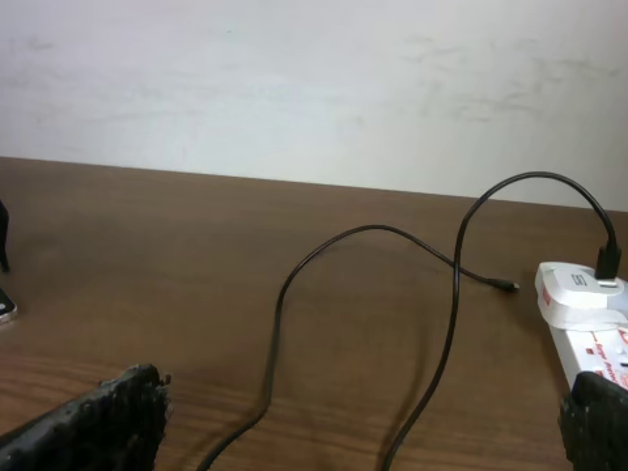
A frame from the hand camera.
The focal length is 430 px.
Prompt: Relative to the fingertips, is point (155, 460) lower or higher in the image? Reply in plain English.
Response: In the image, point (155, 460) appears lower than the fingertips.

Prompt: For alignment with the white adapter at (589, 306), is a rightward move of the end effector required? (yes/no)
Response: yes

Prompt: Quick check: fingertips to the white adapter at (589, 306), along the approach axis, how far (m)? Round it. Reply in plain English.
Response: The white adapter at (589, 306) lies ahead of the gripper tips, along the gripper axis, by 0.21m.

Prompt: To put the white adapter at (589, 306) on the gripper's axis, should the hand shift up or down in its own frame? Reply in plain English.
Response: In the tool frame, pointing straight at the white adapter at (589, 306) requires the gripper to move down.

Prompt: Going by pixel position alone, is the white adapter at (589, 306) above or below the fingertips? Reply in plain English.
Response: In the picture, the white adapter at (589, 306) is above the fingertips.

